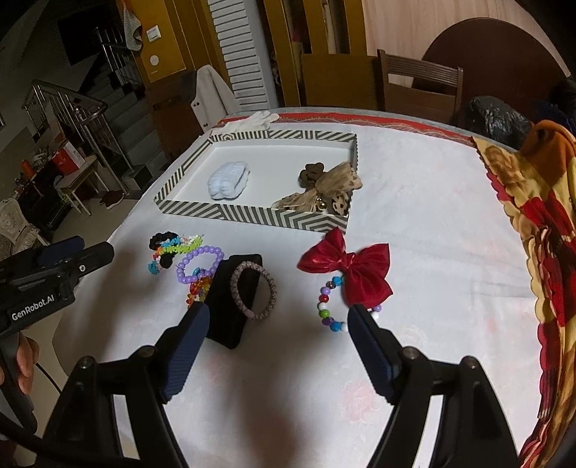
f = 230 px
Depth check: which is nearer the camera, the pale blue scrunchie at column 229, row 183 or the black block at column 234, row 300?
=> the black block
In this picture, how far from the camera is the surface at column 141, row 330 in mm?
=> 238 millimeters
Which is the far one, the red bow at column 352, row 268 or the striped tray at column 249, row 214?
=> the striped tray
I want to know how far the brown leopard bow at column 324, row 192 is from the camera. Give it in mm.
=> 291 millimeters
Determine whether the surface at column 262, row 129 is positioned at a distance of less than 290 millimeters from the camera.
=> nope
Of the surface at column 232, row 193 and the surface at column 319, row 196, which lies nearer to the camera?
=> the surface at column 319, row 196
